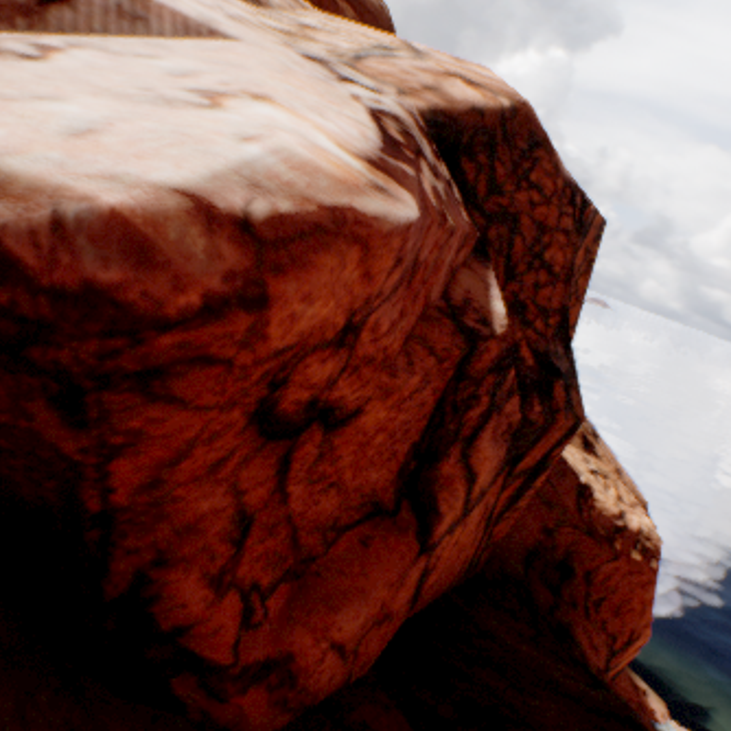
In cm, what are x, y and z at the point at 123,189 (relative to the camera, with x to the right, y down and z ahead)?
(-163, -117, 457)

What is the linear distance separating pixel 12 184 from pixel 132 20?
461 cm

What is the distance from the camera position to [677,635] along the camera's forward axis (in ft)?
167

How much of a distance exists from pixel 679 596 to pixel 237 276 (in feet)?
202

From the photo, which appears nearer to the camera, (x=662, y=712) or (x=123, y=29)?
(x=123, y=29)

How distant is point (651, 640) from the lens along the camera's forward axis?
48.8 m

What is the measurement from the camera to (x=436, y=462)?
9.13 metres

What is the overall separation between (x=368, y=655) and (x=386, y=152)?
5.99 metres

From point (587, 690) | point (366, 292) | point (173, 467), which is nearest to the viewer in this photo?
point (173, 467)

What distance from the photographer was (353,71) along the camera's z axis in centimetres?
1062

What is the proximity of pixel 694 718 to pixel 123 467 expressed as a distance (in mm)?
46052

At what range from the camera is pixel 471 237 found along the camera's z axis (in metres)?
9.57

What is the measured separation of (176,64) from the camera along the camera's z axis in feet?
24.5

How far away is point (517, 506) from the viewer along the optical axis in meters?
13.3

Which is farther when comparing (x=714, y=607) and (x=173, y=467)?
(x=714, y=607)

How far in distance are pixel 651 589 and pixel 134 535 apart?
15555mm

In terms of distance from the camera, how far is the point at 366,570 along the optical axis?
8198 millimetres

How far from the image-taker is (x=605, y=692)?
41.3ft

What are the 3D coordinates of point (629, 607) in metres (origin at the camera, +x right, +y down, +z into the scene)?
(6.39, 6.01, 17.88)

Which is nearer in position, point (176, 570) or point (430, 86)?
point (176, 570)

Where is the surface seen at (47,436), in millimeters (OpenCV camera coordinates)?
(-2355, 524, 4894)

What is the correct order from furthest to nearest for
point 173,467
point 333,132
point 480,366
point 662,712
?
1. point 662,712
2. point 480,366
3. point 333,132
4. point 173,467

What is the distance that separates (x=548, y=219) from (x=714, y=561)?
67.3m
